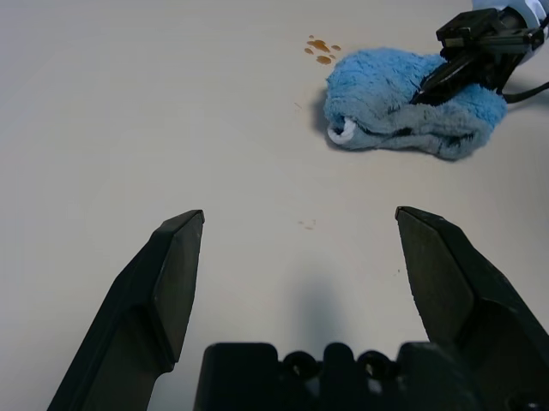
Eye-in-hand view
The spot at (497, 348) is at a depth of 3.0 inches.
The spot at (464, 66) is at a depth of 11.5 inches.
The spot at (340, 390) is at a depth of 2.4 inches.
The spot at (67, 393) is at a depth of 2.4 inches.
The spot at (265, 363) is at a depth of 2.6 inches.
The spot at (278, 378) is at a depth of 2.5 inches.
